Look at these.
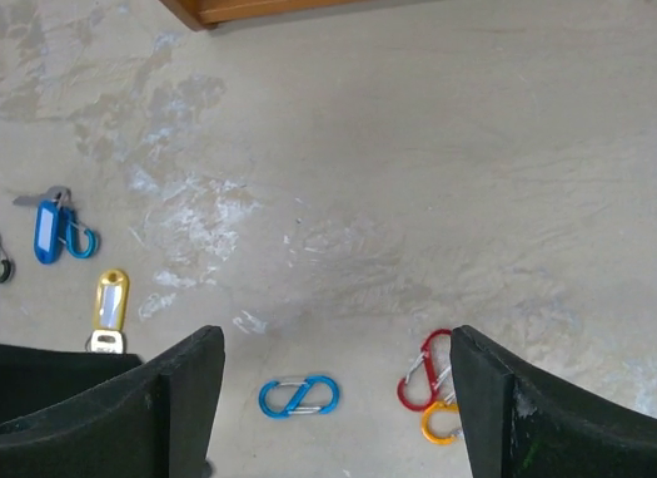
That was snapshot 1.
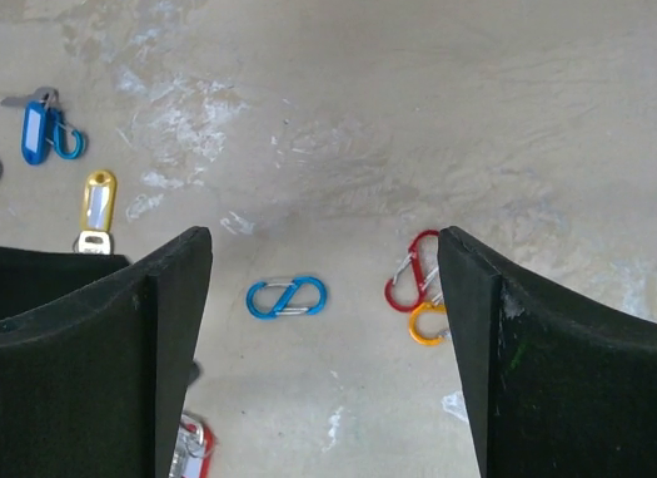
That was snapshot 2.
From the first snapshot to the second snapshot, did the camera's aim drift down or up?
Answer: Down
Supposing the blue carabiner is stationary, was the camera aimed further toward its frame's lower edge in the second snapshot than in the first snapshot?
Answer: Yes
